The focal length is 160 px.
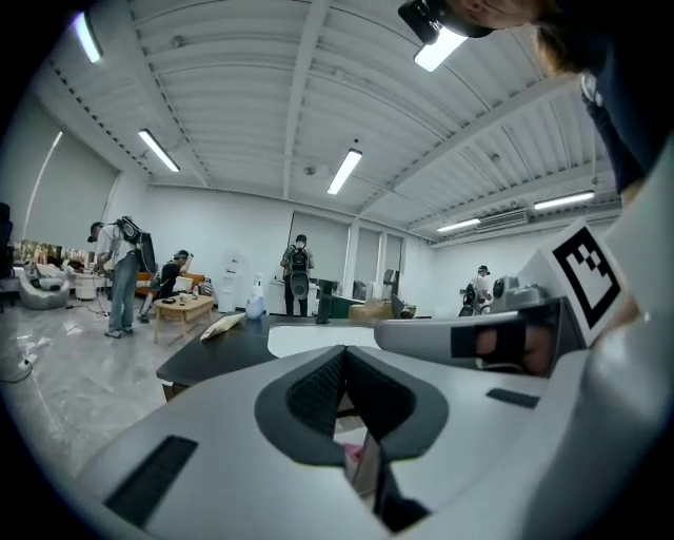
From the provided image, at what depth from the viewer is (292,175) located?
286.0 cm

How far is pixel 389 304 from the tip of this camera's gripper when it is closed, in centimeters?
316.3

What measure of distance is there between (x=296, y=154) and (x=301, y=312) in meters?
2.813

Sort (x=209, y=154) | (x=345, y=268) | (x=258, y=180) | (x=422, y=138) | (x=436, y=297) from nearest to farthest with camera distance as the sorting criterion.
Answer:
(x=422, y=138) < (x=209, y=154) < (x=258, y=180) < (x=345, y=268) < (x=436, y=297)

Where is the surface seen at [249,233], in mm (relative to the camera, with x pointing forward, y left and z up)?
(3361, 2083, 831)

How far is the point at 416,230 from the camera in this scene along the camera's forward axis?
4.608 meters

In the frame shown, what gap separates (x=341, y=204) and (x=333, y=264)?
1.578m

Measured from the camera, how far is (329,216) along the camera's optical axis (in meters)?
4.094

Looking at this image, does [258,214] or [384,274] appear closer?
[258,214]

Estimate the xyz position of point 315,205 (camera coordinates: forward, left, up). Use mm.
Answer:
(3683, 571, 1562)

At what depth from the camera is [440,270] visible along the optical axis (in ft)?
16.186

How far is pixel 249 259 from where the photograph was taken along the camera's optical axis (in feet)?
10.949

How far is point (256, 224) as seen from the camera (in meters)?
3.435

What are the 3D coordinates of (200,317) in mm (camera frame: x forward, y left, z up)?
(2167, 2376, -835)

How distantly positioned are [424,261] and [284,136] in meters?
5.156

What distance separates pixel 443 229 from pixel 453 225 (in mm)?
292

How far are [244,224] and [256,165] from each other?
4.549 ft

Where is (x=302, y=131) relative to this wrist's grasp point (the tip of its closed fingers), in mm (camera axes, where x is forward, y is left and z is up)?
(1659, 508, 1967)

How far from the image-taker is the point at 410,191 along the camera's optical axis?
2.937 m

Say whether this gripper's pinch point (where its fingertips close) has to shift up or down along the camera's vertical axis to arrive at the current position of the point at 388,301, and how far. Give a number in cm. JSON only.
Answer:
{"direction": "down", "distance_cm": 59.5}

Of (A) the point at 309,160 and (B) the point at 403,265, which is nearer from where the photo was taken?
(A) the point at 309,160

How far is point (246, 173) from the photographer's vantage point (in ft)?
9.049

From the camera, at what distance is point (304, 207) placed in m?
3.878

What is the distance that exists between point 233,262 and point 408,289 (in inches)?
187.35

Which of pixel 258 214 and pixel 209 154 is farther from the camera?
pixel 258 214

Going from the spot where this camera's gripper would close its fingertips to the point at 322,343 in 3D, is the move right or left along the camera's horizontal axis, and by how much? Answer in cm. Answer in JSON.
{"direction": "left", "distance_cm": 5.6}

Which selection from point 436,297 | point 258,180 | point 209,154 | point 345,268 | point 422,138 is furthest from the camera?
point 436,297
